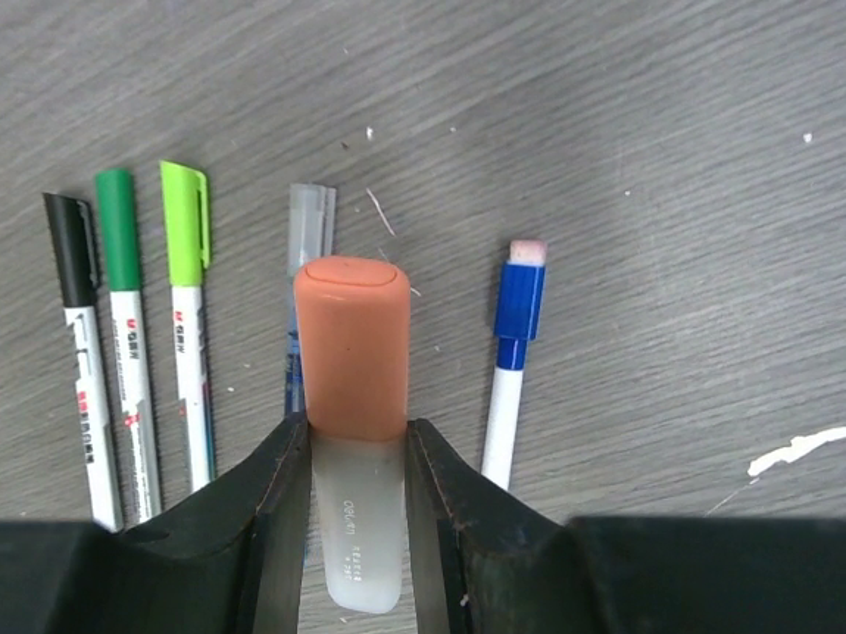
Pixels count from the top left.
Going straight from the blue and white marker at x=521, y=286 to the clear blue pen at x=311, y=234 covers 7cm.
